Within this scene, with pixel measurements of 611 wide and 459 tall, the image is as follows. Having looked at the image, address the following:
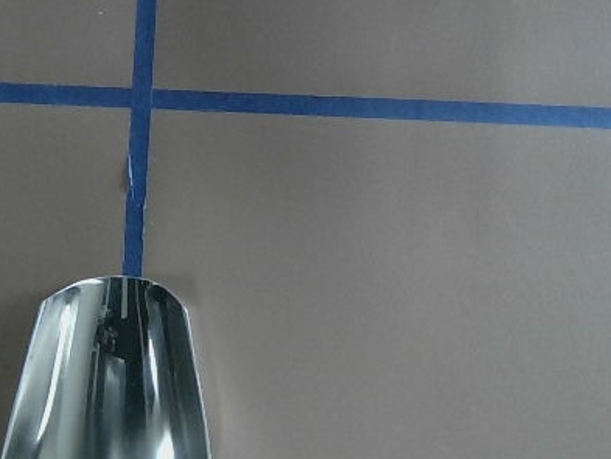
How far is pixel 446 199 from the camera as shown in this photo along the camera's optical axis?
36.5 cm

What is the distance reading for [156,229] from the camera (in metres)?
0.356

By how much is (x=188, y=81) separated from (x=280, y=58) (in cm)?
4.7

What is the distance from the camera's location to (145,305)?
0.343 metres

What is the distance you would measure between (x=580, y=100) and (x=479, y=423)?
166 mm

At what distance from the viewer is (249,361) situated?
1.172ft

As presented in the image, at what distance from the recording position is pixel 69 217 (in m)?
0.353

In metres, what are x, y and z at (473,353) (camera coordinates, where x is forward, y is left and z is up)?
(0.364, -0.083, -0.062)

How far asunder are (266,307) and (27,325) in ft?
0.400

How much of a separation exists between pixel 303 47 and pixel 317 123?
38 mm

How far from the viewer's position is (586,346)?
36.7cm

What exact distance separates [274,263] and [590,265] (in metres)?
0.154

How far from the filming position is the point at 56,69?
1.165 ft

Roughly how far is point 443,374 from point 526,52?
0.535ft

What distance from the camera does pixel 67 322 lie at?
334 millimetres

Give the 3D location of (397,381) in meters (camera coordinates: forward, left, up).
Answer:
(0.361, -0.045, -0.076)

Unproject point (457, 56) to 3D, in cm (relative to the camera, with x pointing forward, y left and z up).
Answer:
(36.7, -7.4, 8.5)

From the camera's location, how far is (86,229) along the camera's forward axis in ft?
1.161
